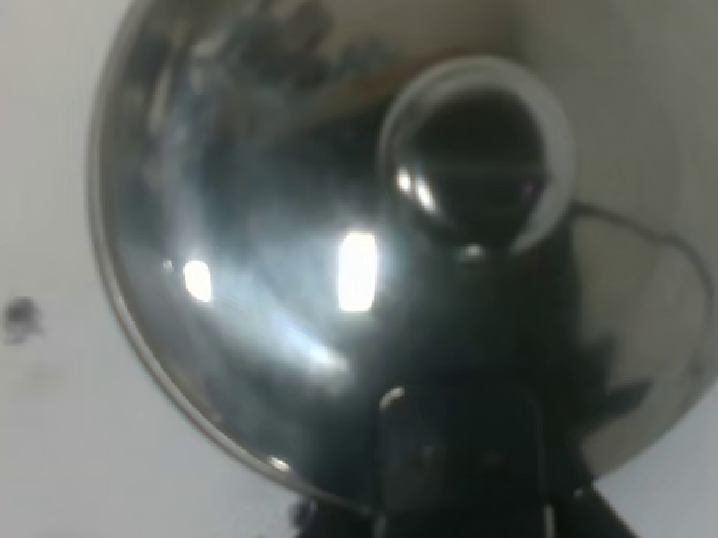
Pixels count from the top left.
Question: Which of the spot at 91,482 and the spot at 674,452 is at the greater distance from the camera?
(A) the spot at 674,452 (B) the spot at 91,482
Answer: (A) the spot at 674,452

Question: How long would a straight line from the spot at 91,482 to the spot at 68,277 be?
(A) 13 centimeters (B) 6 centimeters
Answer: (B) 6 centimeters

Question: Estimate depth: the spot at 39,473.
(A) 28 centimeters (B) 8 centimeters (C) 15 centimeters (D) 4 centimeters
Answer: (A) 28 centimeters

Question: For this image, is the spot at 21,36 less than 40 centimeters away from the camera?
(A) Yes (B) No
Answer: (A) Yes

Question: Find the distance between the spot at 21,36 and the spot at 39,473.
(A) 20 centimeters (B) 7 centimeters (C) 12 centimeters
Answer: (C) 12 centimeters

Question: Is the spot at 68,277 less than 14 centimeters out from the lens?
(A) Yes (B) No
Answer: (B) No

